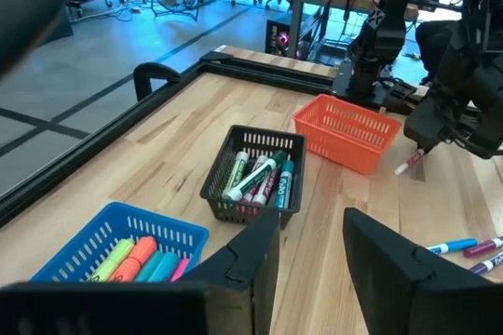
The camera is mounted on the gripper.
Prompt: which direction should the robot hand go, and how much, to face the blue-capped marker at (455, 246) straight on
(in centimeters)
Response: 19.7 right and 15.8 down

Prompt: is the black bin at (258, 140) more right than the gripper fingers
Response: No.

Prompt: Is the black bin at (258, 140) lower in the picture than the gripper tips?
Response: No.

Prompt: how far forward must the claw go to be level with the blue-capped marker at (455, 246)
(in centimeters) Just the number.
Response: 22.0

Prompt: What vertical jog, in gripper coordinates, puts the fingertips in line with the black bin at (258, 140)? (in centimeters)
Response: 5.7 down

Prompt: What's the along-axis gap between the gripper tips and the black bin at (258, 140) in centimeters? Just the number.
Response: 34.4

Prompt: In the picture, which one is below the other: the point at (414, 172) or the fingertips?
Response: The fingertips.

